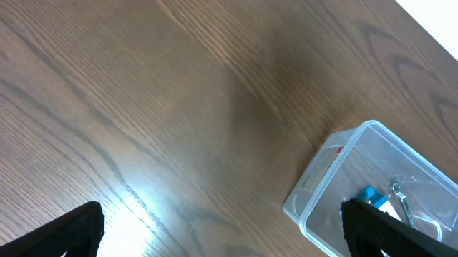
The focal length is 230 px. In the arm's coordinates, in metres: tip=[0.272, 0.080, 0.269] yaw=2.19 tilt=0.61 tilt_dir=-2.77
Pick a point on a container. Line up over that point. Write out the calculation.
Container: at (363, 158)
Spot straight below the gripper: (200, 171)
Gap right in the image ≈ 0.289 m
Gap up in the image ≈ 0.025 m
Image right, in the arm's axes = (cos(yaw), sin(yaw)) = (cos(2.19), sin(2.19)) = (-0.580, 0.814)
Image up, in the arm's axes = (-sin(yaw), cos(yaw)) = (-0.814, -0.580)
Move = gap right × image right + gap up × image up = 0.289 × (-0.580, 0.814) + 0.025 × (-0.814, -0.580) = (-0.188, 0.221) m
Goal = tip + move = (0.272, 0.080) + (-0.188, 0.221) = (0.084, 0.301) m
Distance to move = √((-0.188)² + 0.221²) = 0.290 m
Already lined up (within 0.02 m)? 0.290 ≥ 0.02, so no
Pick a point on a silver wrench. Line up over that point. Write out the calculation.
Silver wrench: at (395, 186)
Spot straight below the gripper: (200, 171)
Gap right in the image ≈ 0.352 m
Gap up in the image ≈ -0.026 m
Image right, in the arm's axes = (cos(yaw), sin(yaw)) = (cos(2.19), sin(2.19)) = (-0.580, 0.814)
Image up, in the arm's axes = (-sin(yaw), cos(yaw)) = (-0.814, -0.580)
Move = gap right × image right + gap up × image up = 0.352 × (-0.580, 0.814) + (-0.026) × (-0.814, -0.580) = (-0.183, 0.302) m
Goal = tip + move = (0.272, 0.080) + (-0.183, 0.302) = (0.089, 0.382) m
Distance to move = √((-0.183)² + 0.302²) = 0.353 m
Already lined up (within 0.02 m)? 0.353 ≥ 0.02, so no
